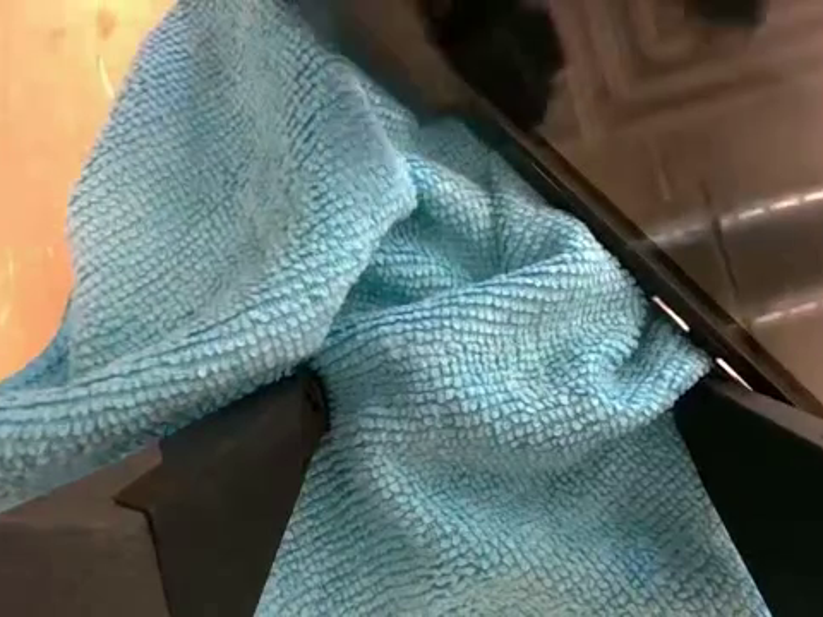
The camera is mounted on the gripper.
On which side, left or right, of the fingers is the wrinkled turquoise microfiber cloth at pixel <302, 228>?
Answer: left
